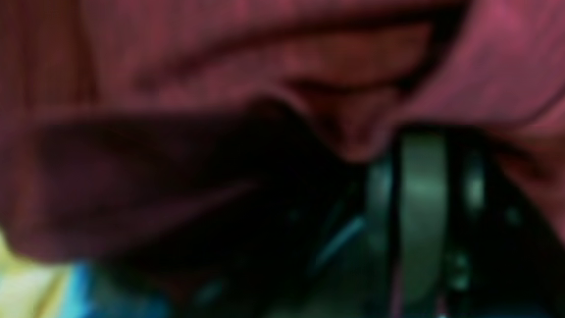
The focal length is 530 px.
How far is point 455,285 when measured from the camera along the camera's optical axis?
0.090 meters

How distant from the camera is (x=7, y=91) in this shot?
0.096m

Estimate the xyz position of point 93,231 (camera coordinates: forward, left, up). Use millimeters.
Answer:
(100, 30, -12)

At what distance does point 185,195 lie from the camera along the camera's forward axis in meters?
0.099

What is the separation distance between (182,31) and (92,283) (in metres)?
0.048

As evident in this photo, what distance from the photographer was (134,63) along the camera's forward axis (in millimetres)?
94

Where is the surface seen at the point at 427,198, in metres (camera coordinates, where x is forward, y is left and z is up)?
(0.087, -0.024, -0.007)

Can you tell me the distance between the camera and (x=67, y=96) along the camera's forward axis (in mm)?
96

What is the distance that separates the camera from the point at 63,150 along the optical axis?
0.097 m

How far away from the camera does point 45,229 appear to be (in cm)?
10.1

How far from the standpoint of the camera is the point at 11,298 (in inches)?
4.25

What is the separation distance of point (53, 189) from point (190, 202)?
0.021 m

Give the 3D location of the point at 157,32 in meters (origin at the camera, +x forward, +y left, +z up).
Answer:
(0.094, 0.019, 0.020)

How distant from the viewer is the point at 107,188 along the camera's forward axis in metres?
0.100
